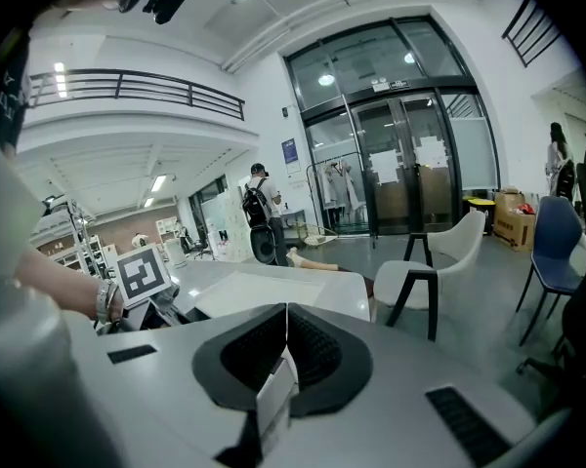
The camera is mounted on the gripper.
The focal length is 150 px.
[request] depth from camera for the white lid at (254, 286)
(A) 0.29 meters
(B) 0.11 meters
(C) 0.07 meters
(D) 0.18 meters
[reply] (A)
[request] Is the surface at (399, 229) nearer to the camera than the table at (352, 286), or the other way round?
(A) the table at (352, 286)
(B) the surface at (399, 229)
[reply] (A)
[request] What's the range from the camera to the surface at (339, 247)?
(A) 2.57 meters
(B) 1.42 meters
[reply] (A)
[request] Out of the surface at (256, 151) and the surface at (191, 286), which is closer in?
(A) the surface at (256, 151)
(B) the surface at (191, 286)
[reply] (B)
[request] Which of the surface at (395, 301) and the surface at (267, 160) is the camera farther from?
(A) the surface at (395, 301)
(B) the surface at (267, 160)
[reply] (B)
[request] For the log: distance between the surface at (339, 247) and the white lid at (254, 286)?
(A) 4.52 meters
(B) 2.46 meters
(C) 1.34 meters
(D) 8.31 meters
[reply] (B)
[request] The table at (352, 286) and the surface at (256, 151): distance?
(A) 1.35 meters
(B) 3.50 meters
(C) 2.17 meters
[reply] (B)
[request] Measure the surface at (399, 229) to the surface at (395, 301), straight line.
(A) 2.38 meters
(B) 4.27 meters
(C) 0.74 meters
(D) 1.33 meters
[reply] (A)
